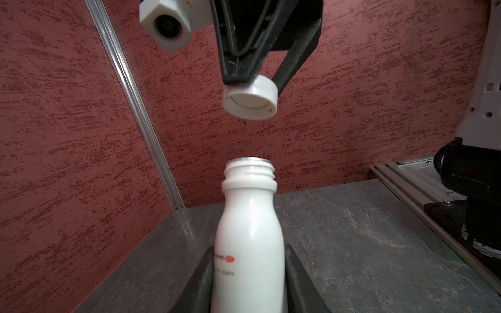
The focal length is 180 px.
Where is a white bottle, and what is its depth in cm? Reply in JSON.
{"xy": [249, 258], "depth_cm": 7.2}
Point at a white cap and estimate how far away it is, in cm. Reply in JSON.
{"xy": [249, 100], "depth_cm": 9.6}
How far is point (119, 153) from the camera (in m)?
0.56
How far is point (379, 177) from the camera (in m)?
0.50
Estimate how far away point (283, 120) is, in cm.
57.2
